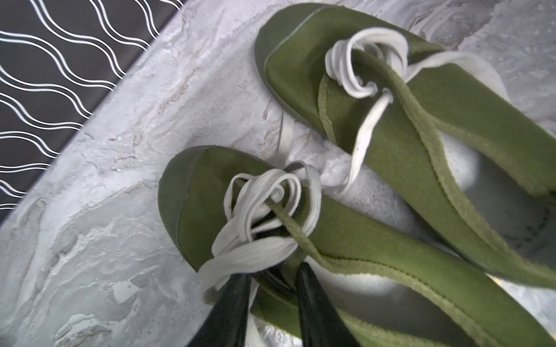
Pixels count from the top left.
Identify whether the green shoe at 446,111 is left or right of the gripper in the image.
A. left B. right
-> B.
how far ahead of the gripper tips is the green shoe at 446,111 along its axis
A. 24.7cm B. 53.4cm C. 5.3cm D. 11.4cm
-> C.
